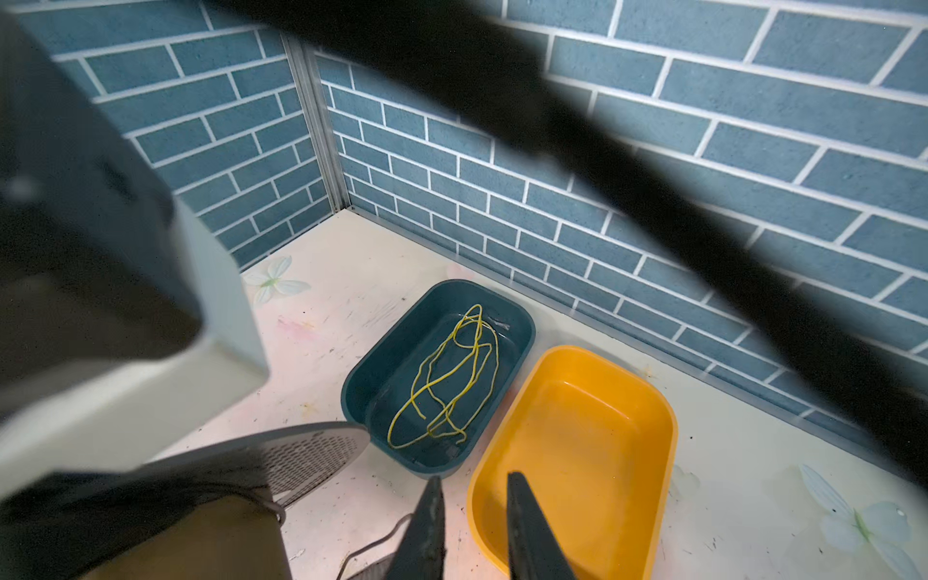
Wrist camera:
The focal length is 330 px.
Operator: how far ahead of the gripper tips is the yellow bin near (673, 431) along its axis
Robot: about 7.6 inches
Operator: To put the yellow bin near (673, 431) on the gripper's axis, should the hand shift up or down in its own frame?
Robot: down
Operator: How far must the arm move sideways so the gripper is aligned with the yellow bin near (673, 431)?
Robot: 8.7 inches right
